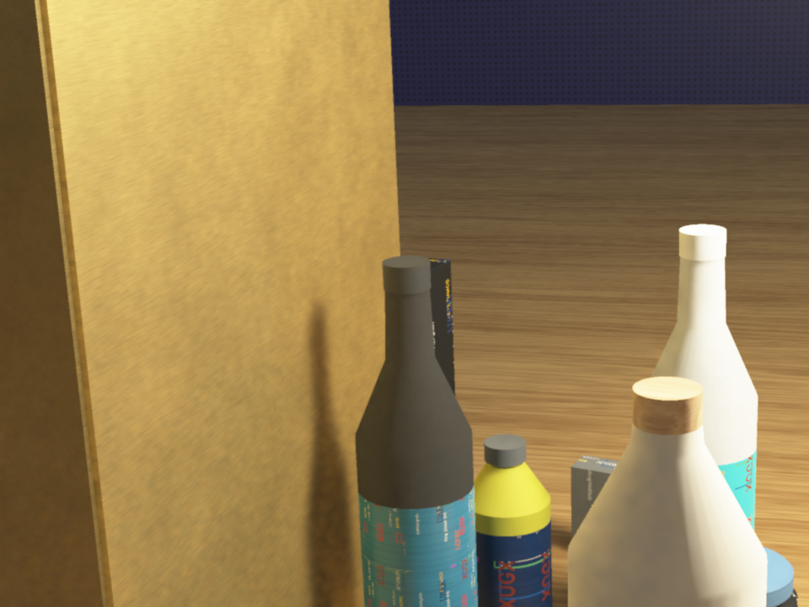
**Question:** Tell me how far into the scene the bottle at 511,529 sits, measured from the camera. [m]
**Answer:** Approx. 0.994 m

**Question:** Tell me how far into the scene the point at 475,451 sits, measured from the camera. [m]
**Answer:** Approx. 1.375 m

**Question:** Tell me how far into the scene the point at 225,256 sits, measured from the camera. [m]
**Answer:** Approx. 0.780 m

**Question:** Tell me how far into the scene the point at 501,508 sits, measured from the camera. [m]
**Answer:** Approx. 0.994 m

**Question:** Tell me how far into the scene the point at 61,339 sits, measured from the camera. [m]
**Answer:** Approx. 0.639 m

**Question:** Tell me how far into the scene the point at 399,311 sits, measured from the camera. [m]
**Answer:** Approx. 0.882 m

